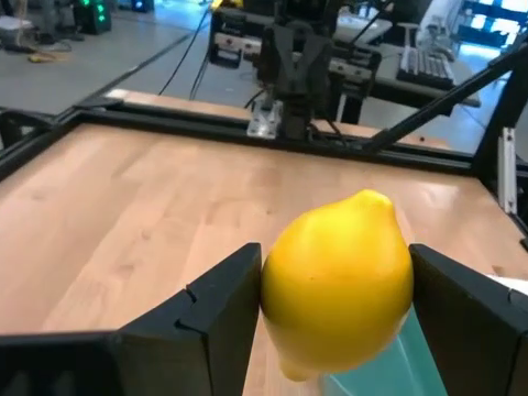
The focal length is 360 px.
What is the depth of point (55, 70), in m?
3.147
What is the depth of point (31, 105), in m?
2.540
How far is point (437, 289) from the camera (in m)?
0.088
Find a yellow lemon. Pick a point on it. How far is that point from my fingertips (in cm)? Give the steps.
Where the fingertips would meet: at (340, 263), depth ≈ 11.0 cm
Yellow lemon: at (338, 268), depth ≈ 8.3 cm
Forward = object depth - fingertip depth = 8.3 - 11.0 = -2.7 cm
Right of the fingertips ≈ -0.3 cm
Down from the fingertips ≈ -0.3 cm
Total distance = sqrt(forward^2 + right^2 + down^2) = sqrt((-2.7)^2 + (-0.3)^2 + (-0.3)^2) = 2.7 cm
